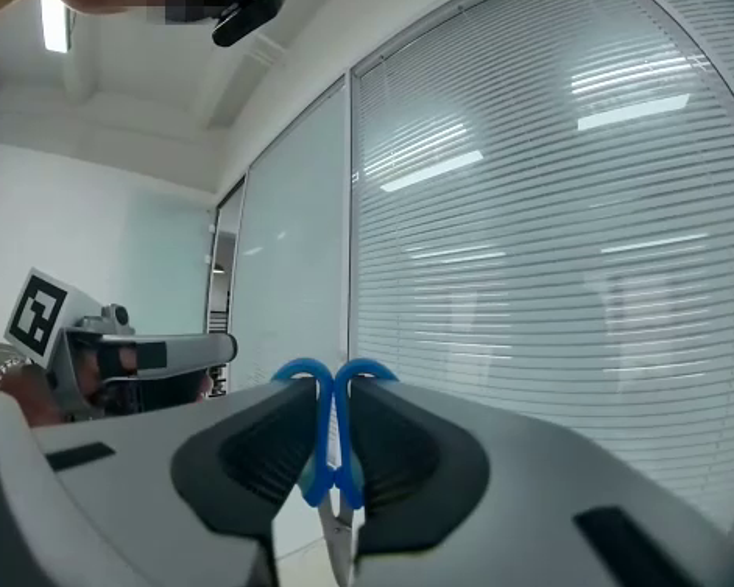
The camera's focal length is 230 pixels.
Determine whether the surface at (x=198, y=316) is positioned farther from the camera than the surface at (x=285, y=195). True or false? True.
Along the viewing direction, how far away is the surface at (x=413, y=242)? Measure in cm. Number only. 62.0
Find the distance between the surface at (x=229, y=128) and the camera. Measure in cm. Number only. 205.6
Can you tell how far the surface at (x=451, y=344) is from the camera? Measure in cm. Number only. 54.3
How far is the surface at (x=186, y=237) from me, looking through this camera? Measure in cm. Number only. 178.6
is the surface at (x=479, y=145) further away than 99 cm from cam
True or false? False.
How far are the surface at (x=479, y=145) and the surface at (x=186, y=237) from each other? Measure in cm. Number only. 237.8
